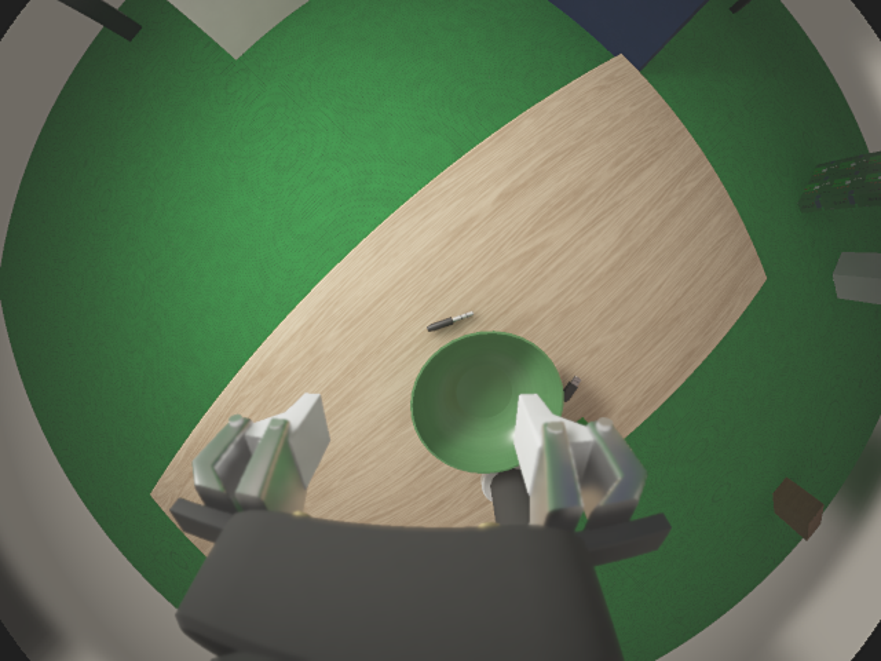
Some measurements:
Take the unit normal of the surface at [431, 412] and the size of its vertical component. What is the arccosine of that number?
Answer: about 49°
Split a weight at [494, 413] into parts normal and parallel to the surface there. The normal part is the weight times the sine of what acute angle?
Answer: about 86°
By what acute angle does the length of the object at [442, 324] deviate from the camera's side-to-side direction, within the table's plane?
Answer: about 20°
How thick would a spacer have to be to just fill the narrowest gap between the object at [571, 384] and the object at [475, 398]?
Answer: about 3.7 cm
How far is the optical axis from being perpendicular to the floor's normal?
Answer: about 81°
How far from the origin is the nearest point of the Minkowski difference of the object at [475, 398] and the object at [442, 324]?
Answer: about 3.2 cm
